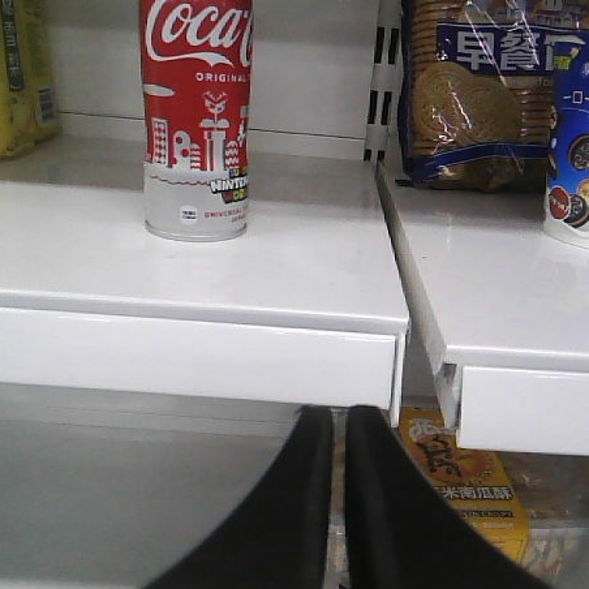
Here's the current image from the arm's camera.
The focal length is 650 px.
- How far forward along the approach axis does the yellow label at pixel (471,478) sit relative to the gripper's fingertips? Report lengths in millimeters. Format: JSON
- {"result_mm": 302}
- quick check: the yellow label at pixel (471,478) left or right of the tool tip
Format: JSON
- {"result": "right"}
